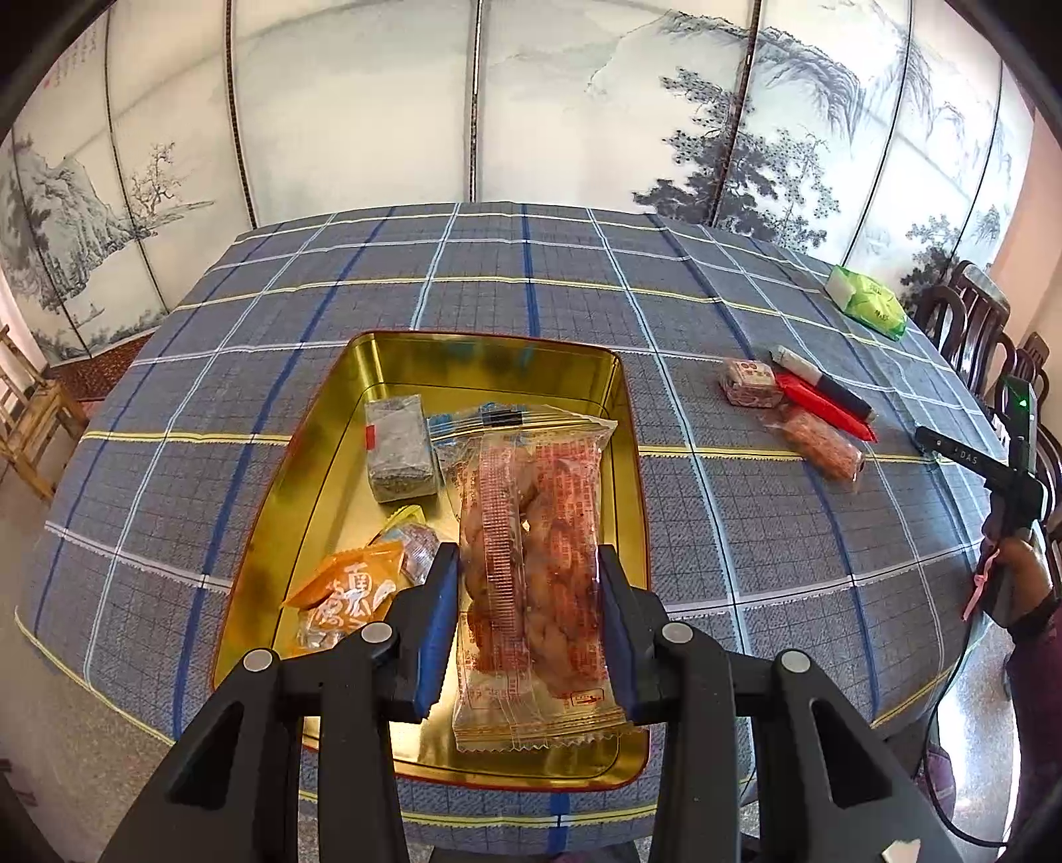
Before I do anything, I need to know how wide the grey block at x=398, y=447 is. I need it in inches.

Approximately 1.4 in.

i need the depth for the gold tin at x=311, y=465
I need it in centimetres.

Approximately 21.0 cm.

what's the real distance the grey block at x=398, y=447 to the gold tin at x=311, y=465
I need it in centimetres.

Approximately 5.4 cm.

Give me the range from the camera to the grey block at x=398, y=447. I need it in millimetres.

Approximately 215 mm.

